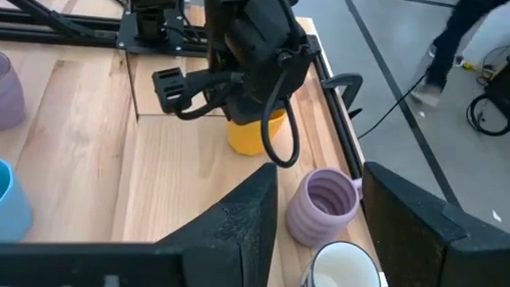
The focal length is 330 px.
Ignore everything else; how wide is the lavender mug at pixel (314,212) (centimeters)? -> roughly 8.1 cm
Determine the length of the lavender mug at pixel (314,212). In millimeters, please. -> roughly 120 mm
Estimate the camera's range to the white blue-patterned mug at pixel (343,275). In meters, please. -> roughly 0.429 m
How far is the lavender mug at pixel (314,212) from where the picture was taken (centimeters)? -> roughly 43.7 cm
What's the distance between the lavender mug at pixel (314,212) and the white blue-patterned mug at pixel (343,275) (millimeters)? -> roughly 91 mm
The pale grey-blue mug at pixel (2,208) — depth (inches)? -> roughly 14.1 in
